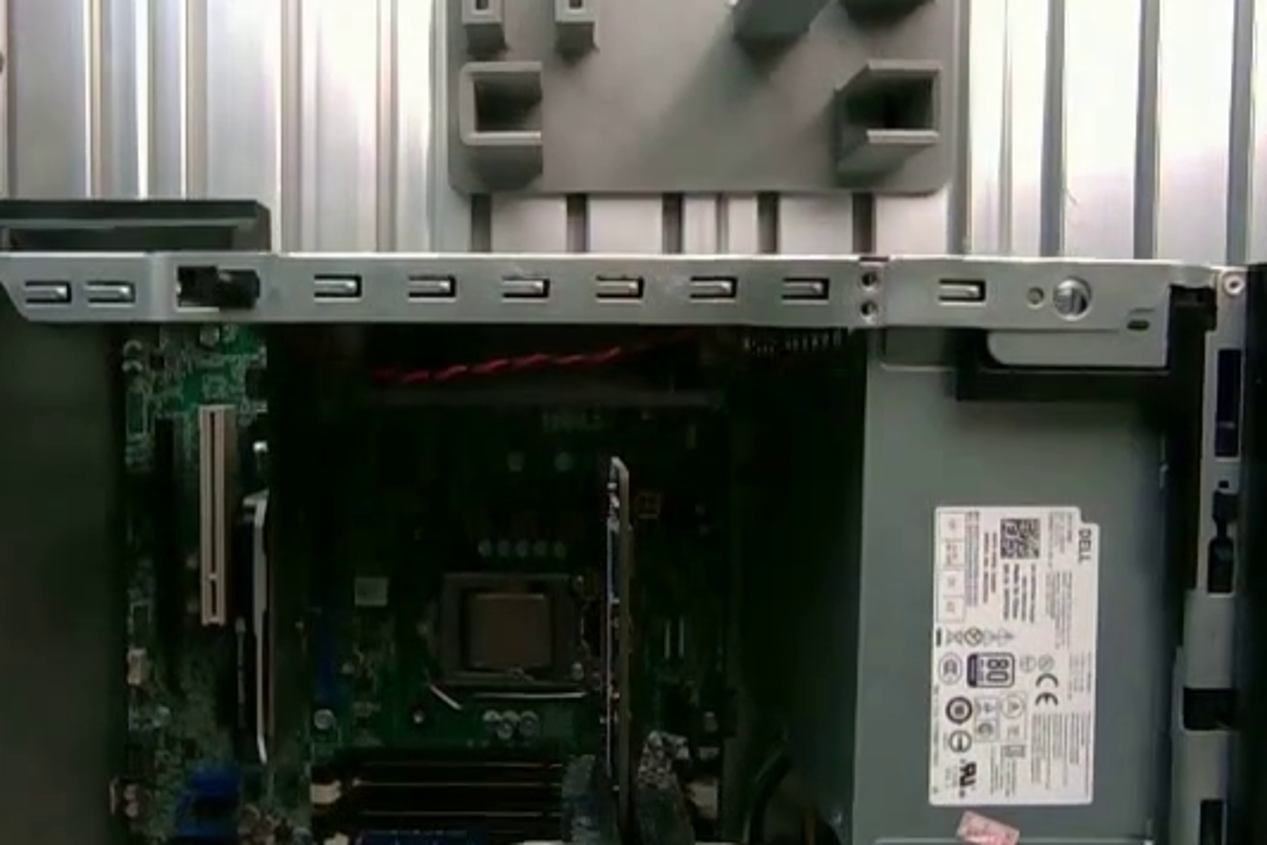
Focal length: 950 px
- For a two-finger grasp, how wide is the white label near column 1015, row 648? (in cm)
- Side to side, the width of the white label near column 1015, row 648 is about 4.3 centimetres.
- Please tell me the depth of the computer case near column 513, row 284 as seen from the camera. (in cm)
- Relative to the camera, the computer case near column 513, row 284 sits at a depth of 22.1 centimetres.
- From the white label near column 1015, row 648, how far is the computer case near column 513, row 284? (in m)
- Measured in 3D, the distance from the white label near column 1015, row 648 to the computer case near column 513, row 284 is 0.158 metres.
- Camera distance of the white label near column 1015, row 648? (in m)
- Relative to the camera, the white label near column 1015, row 648 sits at a depth of 0.241 metres.
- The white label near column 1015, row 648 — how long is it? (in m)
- The physical length of the white label near column 1015, row 648 comes to roughly 0.077 metres.
